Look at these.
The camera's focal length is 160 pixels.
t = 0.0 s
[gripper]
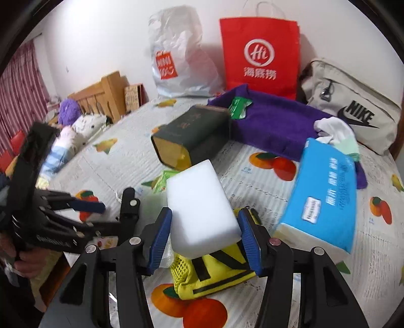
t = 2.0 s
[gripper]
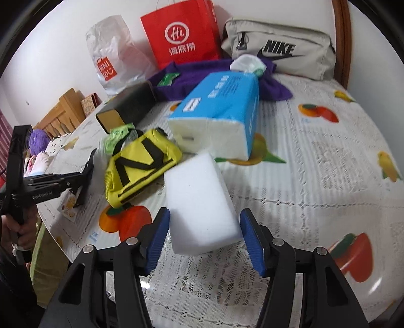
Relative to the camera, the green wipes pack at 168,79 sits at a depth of 16.0 inches.
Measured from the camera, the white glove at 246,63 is 10.6 inches away.
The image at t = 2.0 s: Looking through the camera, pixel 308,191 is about 5.2 inches away.
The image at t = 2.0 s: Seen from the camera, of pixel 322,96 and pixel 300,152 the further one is pixel 322,96.
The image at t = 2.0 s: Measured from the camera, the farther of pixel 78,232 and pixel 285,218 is pixel 78,232.
